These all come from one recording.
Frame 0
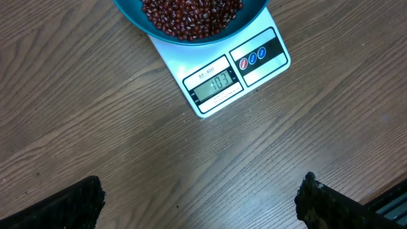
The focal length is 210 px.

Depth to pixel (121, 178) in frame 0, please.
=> approximately 0.308m
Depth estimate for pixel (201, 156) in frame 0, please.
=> approximately 0.312m
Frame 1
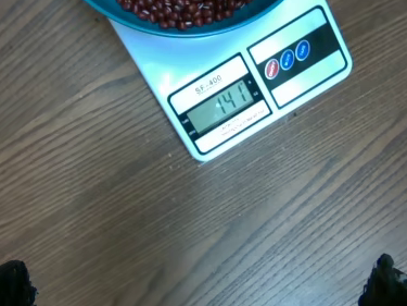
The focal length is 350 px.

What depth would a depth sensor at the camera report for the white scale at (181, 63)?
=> approximately 0.274m
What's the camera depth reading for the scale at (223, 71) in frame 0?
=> approximately 0.281m
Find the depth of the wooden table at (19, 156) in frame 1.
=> approximately 0.295m
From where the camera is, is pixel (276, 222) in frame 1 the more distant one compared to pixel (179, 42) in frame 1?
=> yes
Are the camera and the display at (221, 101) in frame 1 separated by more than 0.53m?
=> no
